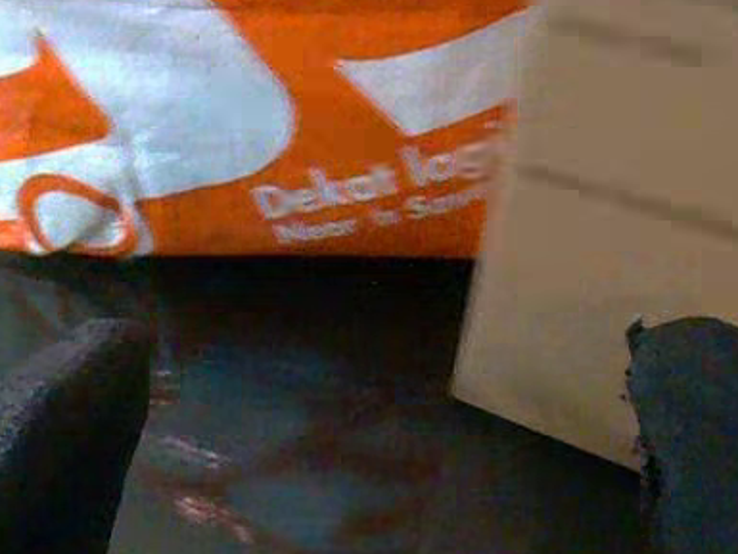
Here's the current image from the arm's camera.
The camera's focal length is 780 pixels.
> Guess how far the surface at (491,165) is from the lens. Report lengths in meters.
0.289
> Find which of the surface at (689,449) and the surface at (305,459) lies farther from the camera.
surface at (305,459)
> Pick the nearer of the surface at (438,457) and the surface at (616,20).
surface at (616,20)
> Depth of the surface at (393,265) from the viewer? Report lengths in meters.
0.356
> Please determine how far apart the surface at (393,265) and the surface at (604,190) are. Report lengths in meters.
0.150
> How far apart, point to point, are the surface at (616,20) and the surface at (438,457)? Report lengths in meters.
0.170
> How far is the surface at (305,459) away from the surface at (689,449)? Report lengths in meters.
0.219
> How far off is the surface at (604,190) from whoever took this picture? Report lengths in meters.
0.218
